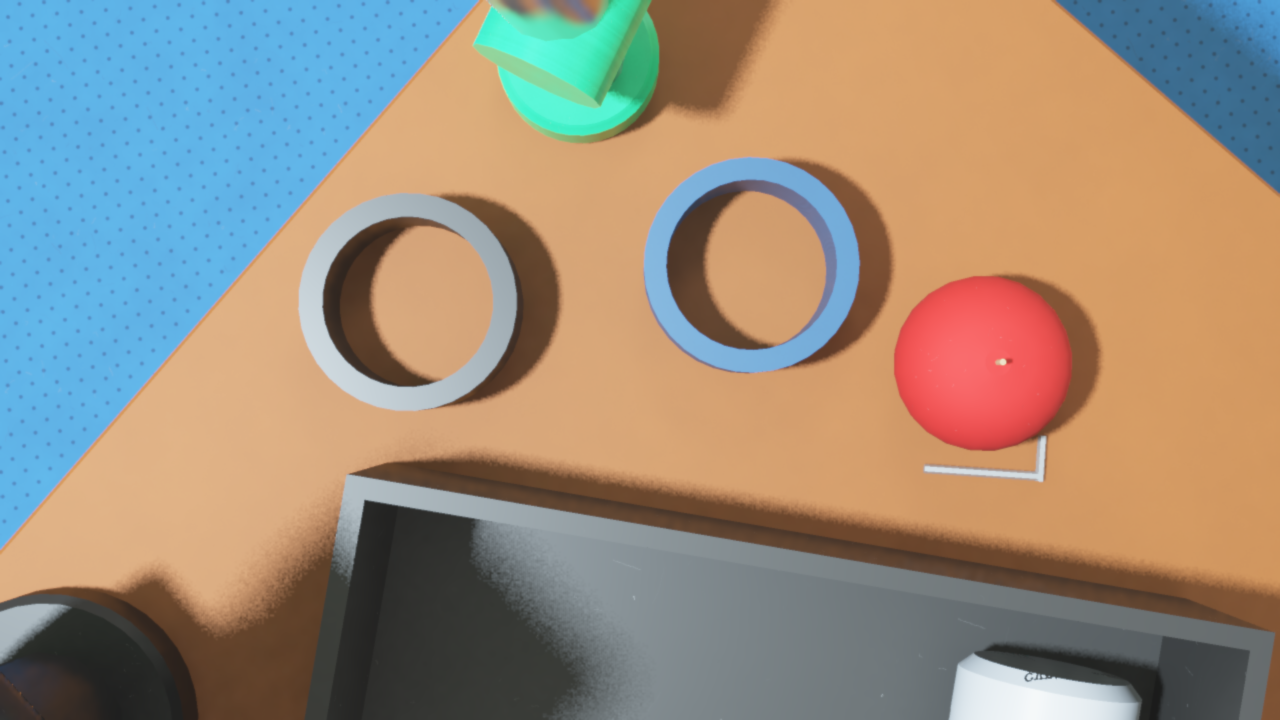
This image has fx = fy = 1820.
### Looking at this photo, what's the depth of the hex key at (997, 472)?
(A) 34 inches
(B) 48 inches
(C) 24 inches
(D) 67 inches
(A)

### How much depth separates the spot at pixel (531, 16) from the spot at pixel (926, 348)?
(A) 5 inches
(B) 9 inches
(A)

### If I'm looking through this camera, how far away is the spot at pixel (1055, 18)?
(A) 11 inches
(B) 34 inches
(C) 20 inches
(B)

### Of the two, the spot at pixel (157, 90) and the spot at pixel (1217, 633), which one is farther back?
(A) the spot at pixel (157, 90)
(B) the spot at pixel (1217, 633)
(A)

### Range to the spot at pixel (517, 125)?
(A) 34 inches
(B) 62 inches
(A)

